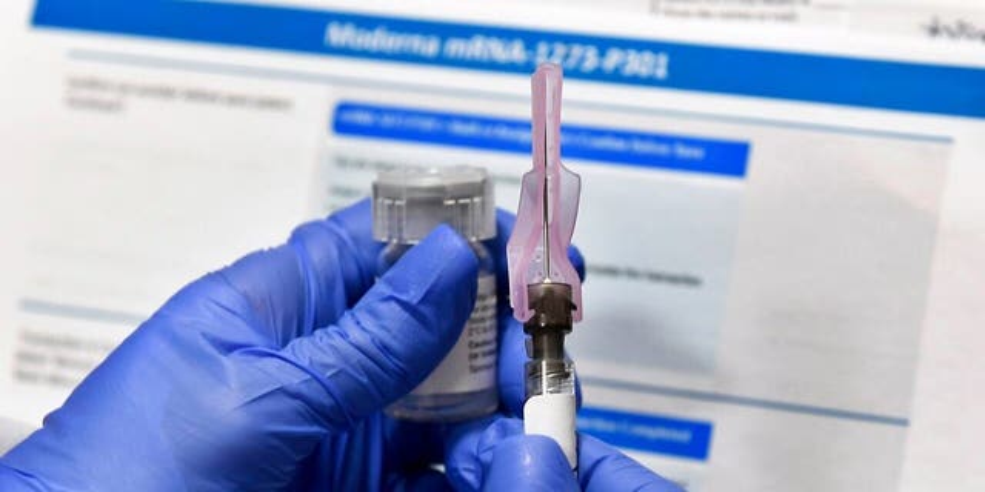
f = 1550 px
Do you know how wide the vaccine vial is (cm)? Number only.
Answer:
1.9
Tell me the width of the syringe in the real world. [cm] Number only.
Answer:
1.0
What would a ruler say the vial cap is, lengthwise (cm)? Number only.
Answer:
2.0
The vaccine vial, length end to end (cm)? Number only.
Answer:
4.2
what is distance of the syringe to the camera
[cm] Number only.
Answer:
24.9
What is the direct line distance between the vial cap near (433,203) and the syringe near (547,269) (cm)? Number only.
Answer:
2.4
